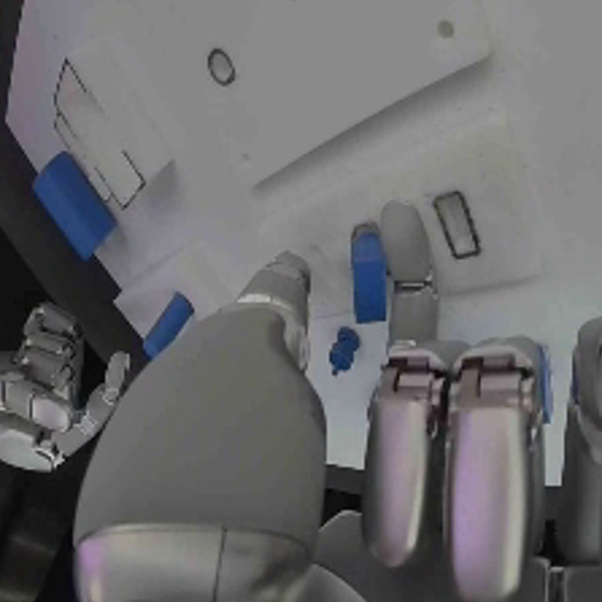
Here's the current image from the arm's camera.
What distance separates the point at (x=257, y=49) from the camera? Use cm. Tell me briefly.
The camera depth at the point at (x=257, y=49) is 11.2 cm.

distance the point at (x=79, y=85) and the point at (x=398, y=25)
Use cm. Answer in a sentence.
The distance of the point at (x=79, y=85) from the point at (x=398, y=25) is about 15.9 cm.

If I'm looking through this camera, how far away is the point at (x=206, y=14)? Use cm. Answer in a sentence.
The camera is separated from the point at (x=206, y=14) by 11.2 cm.

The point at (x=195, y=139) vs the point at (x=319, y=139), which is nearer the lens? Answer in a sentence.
Looking at the point at (x=195, y=139) and the point at (x=319, y=139), the camera sits closer to the point at (x=319, y=139).

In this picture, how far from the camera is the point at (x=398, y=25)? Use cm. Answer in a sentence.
Measured from the camera, the point at (x=398, y=25) is 8.7 cm away.

